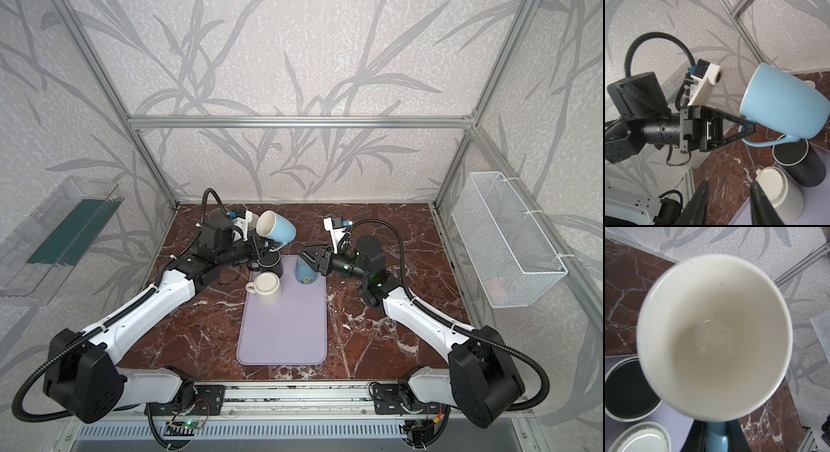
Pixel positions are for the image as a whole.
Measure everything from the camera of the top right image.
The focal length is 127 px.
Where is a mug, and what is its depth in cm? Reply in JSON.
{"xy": [785, 108], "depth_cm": 16.3}
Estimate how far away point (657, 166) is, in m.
0.693
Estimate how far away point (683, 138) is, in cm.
17.9
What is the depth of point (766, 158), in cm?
42.7
